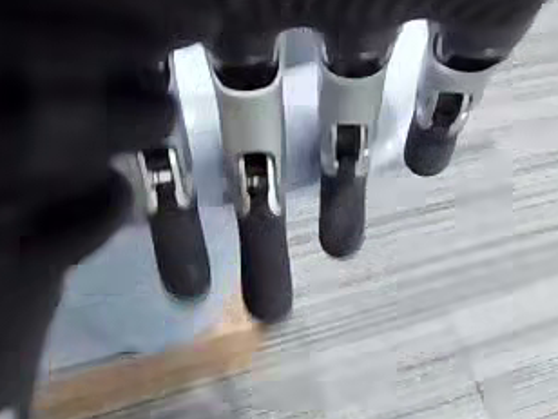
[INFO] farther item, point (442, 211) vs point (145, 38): Point (442, 211)
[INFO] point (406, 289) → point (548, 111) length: 12.6 inches
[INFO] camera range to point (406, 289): 25.2 inches
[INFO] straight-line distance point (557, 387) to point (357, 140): 22.7 inches
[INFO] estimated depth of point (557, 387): 24.2 inches
